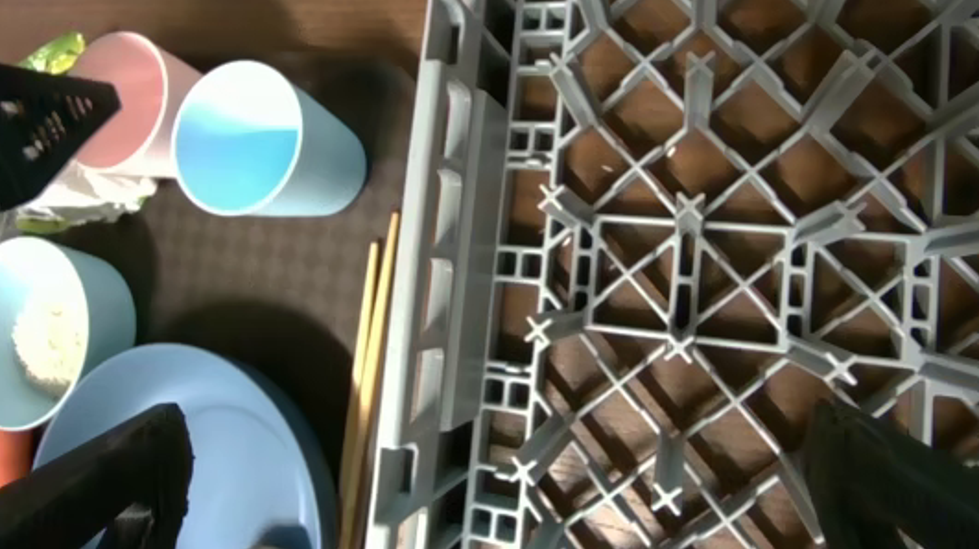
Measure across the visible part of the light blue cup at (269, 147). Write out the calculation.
Real size ≈ 7.2 cm
Edge pixels: (269, 67), (269, 214)
Apparent size = 214 - 67 = 147 px
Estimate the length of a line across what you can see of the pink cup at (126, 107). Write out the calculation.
Real size ≈ 7.2 cm
Edge pixels: (110, 171), (144, 37)
Apparent size = √((144 - 110)² + (171 - 37)²) = 138 px
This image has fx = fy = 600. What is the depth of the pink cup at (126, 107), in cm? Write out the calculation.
Distance = focal length × real size / apparent size = 600 × 7.2 / 138 = 31.3 cm
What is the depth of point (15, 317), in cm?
40.7
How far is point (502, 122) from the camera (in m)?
0.31
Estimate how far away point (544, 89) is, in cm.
32.4
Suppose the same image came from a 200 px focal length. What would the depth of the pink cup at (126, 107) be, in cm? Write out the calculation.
Distance = focal length × real size / apparent size = 200 × 7.2 / 138 = 10.4 cm
